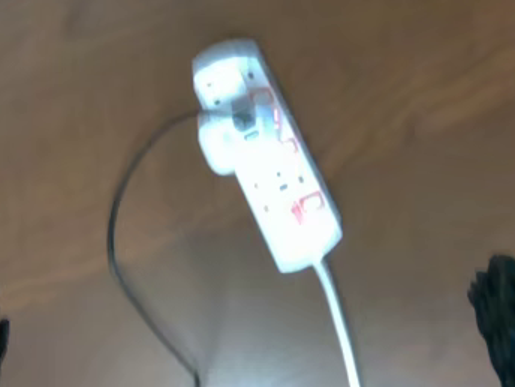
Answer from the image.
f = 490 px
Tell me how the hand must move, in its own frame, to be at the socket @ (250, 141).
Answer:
2.5 cm to the right, 11.0 cm down, 30.7 cm forward
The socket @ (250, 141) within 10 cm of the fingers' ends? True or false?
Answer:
false
